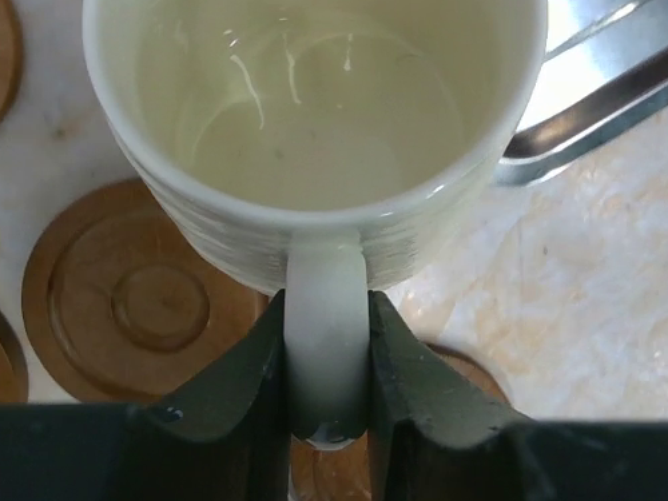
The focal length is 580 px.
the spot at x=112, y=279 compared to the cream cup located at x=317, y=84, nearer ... the cream cup located at x=317, y=84
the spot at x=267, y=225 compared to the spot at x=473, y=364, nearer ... the spot at x=267, y=225
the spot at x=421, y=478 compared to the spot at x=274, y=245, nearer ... the spot at x=421, y=478
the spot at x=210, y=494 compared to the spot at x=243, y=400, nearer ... the spot at x=210, y=494
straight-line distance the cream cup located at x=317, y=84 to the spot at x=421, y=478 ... 5.3 inches
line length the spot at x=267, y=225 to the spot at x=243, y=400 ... 1.7 inches
